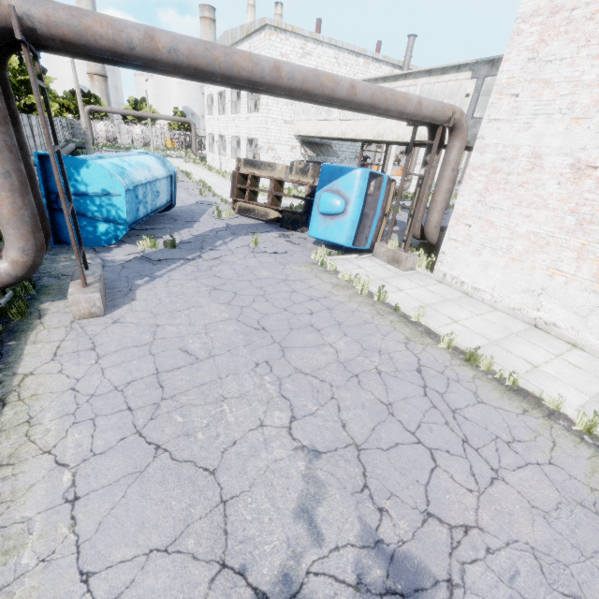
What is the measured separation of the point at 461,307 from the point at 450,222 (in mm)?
3112

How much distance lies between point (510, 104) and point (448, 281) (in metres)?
5.22

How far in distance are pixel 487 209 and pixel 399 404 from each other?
23.6 ft

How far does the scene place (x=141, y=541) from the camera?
312 cm

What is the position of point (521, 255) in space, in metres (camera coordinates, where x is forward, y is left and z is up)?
(8.47, -6.29, 1.23)

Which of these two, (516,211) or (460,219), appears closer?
(516,211)

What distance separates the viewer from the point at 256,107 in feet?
130

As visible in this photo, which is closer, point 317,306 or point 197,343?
point 197,343

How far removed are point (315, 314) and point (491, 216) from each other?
6.21 m

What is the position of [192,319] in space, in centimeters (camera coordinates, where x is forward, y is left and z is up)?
(690, 247, -46)

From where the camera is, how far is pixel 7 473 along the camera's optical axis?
3.57 m

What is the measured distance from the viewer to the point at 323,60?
23953 millimetres

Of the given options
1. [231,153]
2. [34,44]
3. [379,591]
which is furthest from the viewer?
[231,153]

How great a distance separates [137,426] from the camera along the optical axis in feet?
14.1

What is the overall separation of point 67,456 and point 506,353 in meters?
8.43

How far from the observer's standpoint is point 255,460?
402 cm

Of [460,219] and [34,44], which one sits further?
[460,219]

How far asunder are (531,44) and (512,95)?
1.09 metres

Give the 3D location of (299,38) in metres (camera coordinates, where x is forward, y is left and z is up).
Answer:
(22.47, -0.04, 19.55)

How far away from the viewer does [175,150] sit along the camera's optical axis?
6025cm

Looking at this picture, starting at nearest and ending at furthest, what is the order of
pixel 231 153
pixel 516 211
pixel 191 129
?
pixel 516 211 < pixel 231 153 < pixel 191 129

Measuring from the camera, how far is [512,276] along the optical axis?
8758 millimetres

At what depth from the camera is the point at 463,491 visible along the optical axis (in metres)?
3.94
